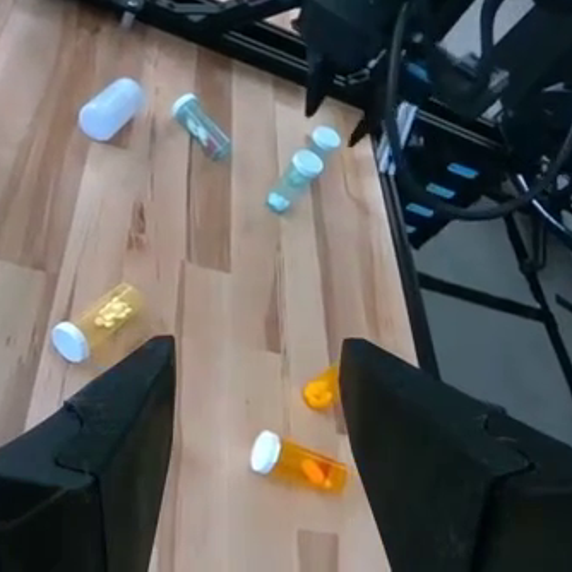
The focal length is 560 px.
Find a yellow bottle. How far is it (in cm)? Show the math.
Position in the image: (285, 459)
Edges: (252, 448), (347, 477)
Apparent size = √((347 - 252)² + (477 - 448)²) = 99 px
Physical size ≈ 7.0 cm
Distance = focal length · physical size / apparent size = 560 · 7.0 / 99 = 39.6 cm
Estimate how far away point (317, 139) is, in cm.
50.6
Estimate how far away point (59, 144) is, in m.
0.46
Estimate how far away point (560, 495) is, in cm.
5.1
